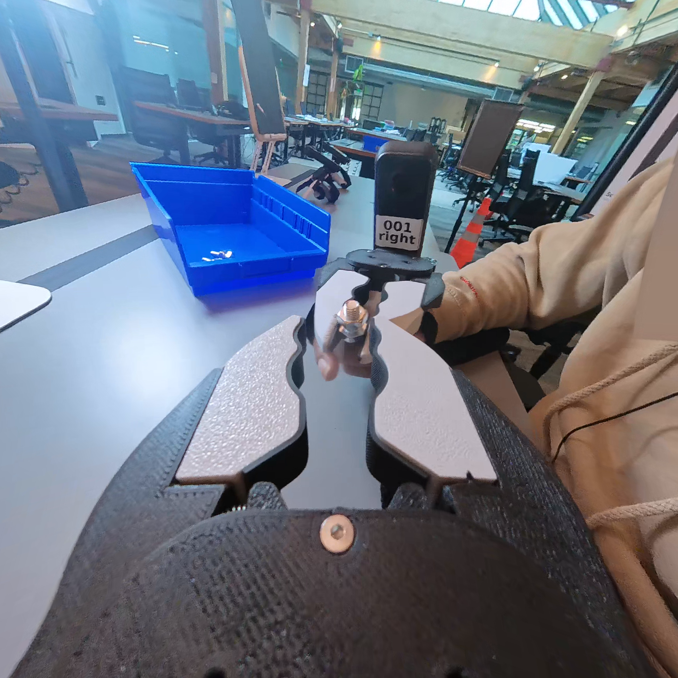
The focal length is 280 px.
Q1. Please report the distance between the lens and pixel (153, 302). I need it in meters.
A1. Around 0.355 meters.

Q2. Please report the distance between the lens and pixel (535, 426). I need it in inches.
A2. Estimated at 12.0 inches.

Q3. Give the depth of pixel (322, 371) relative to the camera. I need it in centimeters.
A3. 18.7 centimeters or so.

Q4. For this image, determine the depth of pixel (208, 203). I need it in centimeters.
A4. 55.9 centimeters from the camera.

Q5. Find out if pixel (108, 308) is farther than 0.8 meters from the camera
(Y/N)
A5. N

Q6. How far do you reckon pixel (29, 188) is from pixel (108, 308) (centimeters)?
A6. ~352.6 centimeters

